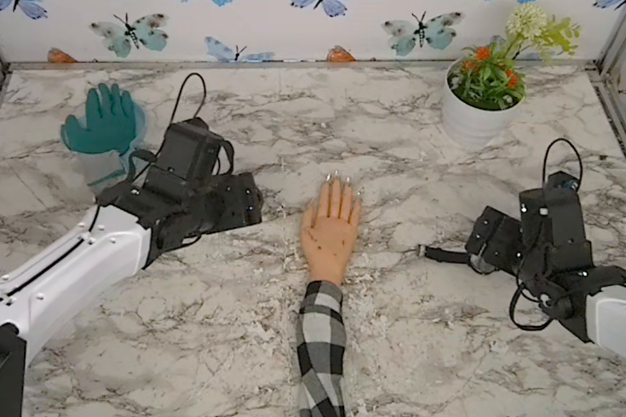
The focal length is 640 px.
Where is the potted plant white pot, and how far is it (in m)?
(485, 84), 0.998 m
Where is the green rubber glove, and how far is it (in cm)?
(113, 122), 113.9 cm
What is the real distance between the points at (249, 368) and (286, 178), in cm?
31.9
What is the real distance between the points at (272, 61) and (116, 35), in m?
0.306
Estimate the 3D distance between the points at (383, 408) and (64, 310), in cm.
50.3
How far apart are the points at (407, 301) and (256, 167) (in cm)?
32.6
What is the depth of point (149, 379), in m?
0.869
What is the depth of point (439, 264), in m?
0.972
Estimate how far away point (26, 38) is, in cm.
122.0
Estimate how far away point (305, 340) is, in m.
0.854
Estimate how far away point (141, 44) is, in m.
1.243
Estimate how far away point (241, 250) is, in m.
0.986
